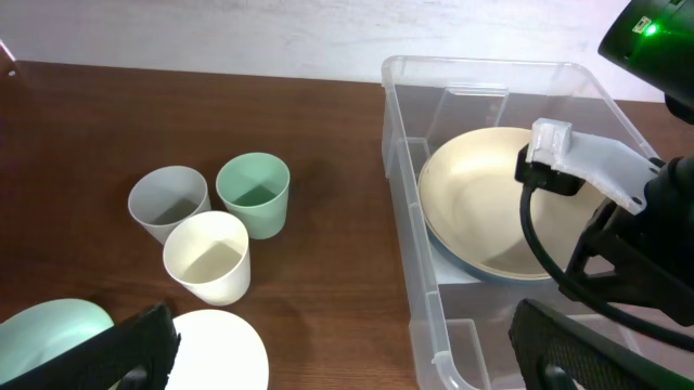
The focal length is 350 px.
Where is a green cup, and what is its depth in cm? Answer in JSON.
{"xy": [254, 174], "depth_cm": 41.4}
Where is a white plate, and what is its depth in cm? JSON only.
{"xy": [222, 356], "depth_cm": 33.3}
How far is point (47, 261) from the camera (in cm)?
39.0
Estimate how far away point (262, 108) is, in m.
0.572
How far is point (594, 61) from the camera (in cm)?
60.1
